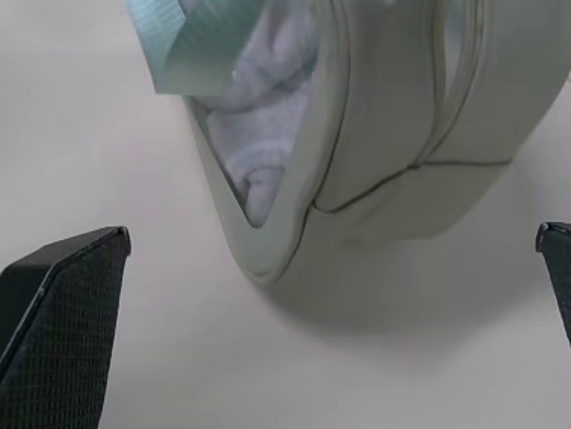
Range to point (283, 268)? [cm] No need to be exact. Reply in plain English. 22 cm, roughly.
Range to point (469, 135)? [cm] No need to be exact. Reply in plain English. 20 cm, roughly.
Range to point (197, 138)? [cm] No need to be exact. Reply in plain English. 31 cm, roughly.
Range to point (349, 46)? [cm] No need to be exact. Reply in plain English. 16 cm, roughly.
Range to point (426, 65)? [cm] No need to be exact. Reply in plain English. 17 cm, roughly.
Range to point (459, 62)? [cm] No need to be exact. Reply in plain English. 18 cm, roughly.
